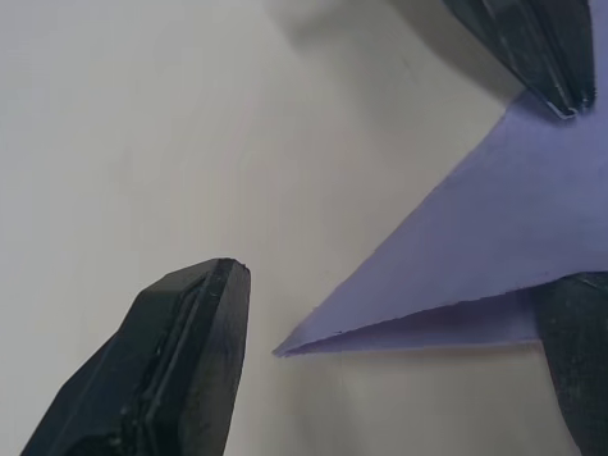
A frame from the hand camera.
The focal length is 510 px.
### What's the distance to the point at (506, 345) from the camera position?
A) 0.043 m
B) 0.095 m
C) 0.140 m
D) 0.064 m
B

### What's the camera depth reading for the point at (192, 358)?
A) 0.066 m
B) 0.027 m
C) 0.104 m
D) 0.043 m
A

### Can you tell how far the point at (439, 302) is from the camera?
A) 0.101 m
B) 0.062 m
A

### Give me the range from the camera to the point at (280, 45).
A) 0.331 m
B) 1.144 m
C) 0.616 m
D) 0.178 m
D

### Less than 0.1 m from the camera: is that where the point at (137, 343) is?
A) Yes
B) No
A

### I'd like the distance from the camera to the point at (607, 395).
A) 0.068 m
B) 0.097 m
A

